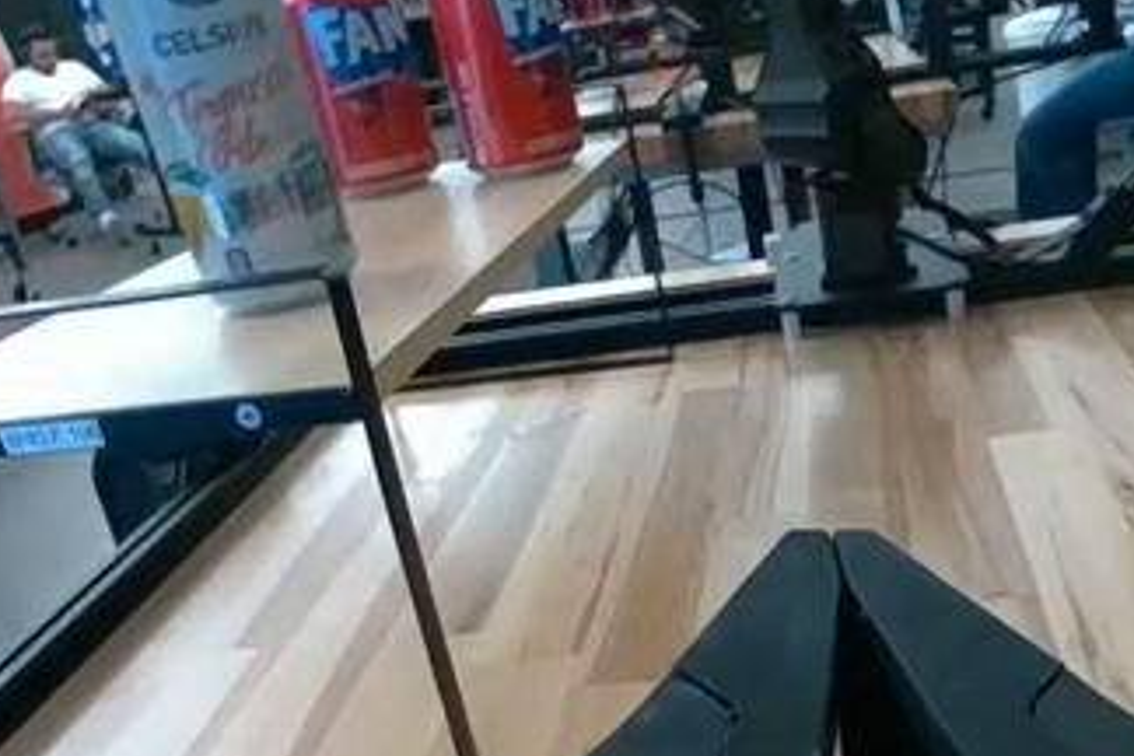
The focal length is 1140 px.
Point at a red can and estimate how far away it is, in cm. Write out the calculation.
Position in the image: (498, 15)
Edges: (444, 65), (561, 42)
Size in the image = sqrt((561 - 444)^2 + (65 - 42)^2) = 119 px
Real size ≈ 6.3 cm
Distance = focal length * real size / size in the image = 1140 * 6.3 / 119 = 60.4 cm
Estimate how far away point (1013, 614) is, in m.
0.42
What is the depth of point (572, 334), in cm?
77.7
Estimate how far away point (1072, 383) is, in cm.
60.9
